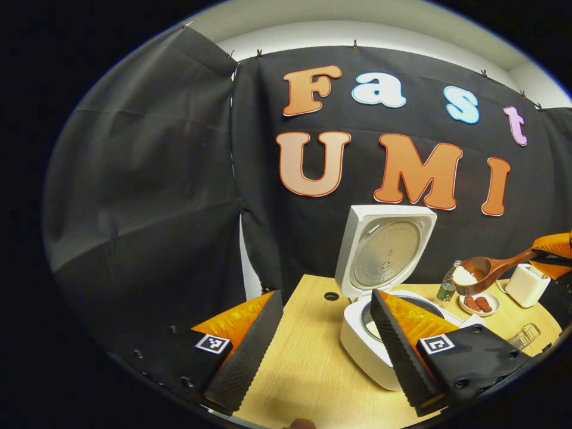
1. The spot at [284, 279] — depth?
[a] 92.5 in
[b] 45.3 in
[b] 45.3 in
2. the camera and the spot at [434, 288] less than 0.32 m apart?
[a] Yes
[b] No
[b] No
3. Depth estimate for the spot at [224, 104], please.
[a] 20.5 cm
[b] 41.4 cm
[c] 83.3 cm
[c] 83.3 cm
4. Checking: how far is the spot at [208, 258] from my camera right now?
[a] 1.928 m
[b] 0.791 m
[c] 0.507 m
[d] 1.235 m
[b] 0.791 m
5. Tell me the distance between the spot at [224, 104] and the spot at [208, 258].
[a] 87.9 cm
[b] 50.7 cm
[a] 87.9 cm
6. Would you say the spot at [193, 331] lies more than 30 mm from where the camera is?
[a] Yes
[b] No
[a] Yes
